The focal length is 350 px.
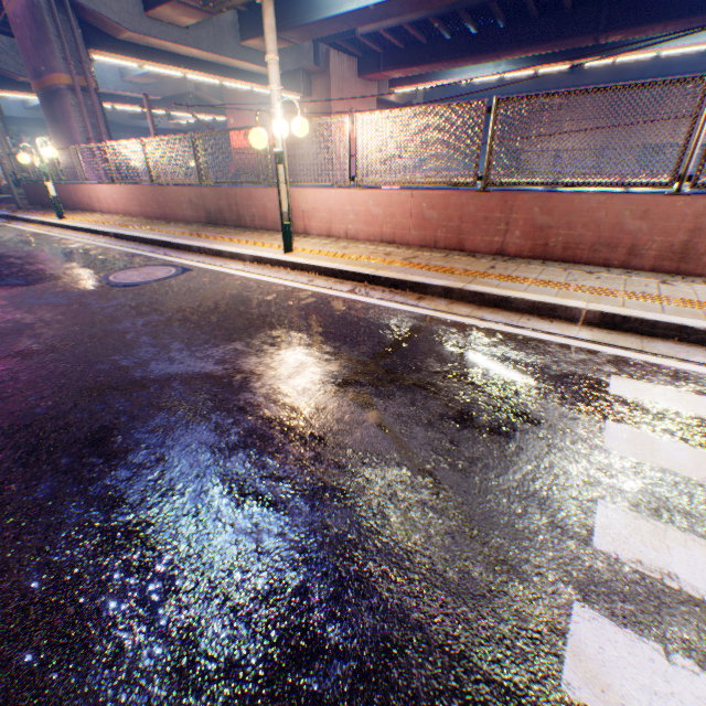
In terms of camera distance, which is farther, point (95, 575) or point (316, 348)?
point (316, 348)

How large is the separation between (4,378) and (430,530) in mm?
3756

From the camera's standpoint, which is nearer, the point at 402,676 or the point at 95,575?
the point at 402,676

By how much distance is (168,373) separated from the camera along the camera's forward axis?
315 centimetres

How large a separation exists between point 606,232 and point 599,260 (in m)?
0.40

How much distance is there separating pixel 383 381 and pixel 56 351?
332 cm

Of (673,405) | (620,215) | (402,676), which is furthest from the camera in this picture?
(620,215)

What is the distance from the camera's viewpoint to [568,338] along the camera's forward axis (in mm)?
3676

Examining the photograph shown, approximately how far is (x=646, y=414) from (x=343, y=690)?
2615 mm

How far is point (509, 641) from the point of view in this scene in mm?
1328

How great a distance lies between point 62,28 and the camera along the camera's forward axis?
560 inches

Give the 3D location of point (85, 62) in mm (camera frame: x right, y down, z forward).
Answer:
(-11415, -12403, 15062)

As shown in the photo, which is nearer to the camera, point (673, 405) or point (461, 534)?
point (461, 534)

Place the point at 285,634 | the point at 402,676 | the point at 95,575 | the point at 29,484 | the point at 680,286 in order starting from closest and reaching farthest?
the point at 402,676, the point at 285,634, the point at 95,575, the point at 29,484, the point at 680,286

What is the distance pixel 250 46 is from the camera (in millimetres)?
20484

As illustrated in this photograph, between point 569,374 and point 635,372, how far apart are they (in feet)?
1.91

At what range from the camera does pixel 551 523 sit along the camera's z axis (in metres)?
1.77

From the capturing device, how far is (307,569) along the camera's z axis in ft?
5.18

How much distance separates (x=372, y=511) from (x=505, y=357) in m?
2.13

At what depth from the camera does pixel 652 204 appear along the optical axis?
4.65m

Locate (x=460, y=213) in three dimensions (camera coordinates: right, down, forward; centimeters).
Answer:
(185, -240, 608)

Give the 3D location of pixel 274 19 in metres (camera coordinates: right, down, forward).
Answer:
(-1.35, -5.72, 6.05)

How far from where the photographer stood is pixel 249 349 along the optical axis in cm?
355
